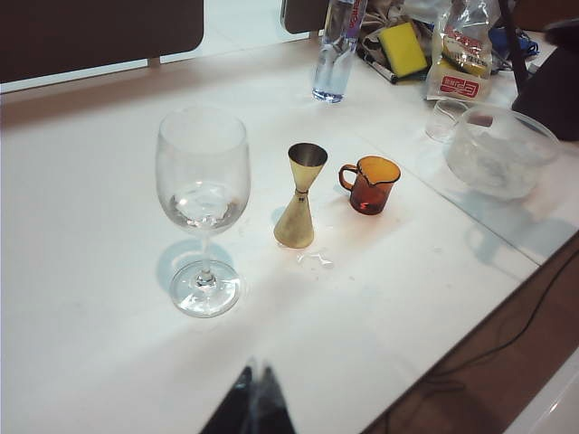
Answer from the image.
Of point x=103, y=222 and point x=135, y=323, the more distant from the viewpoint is point x=103, y=222.
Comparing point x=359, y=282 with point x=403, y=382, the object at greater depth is point x=359, y=282.
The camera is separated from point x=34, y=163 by 545 mm.
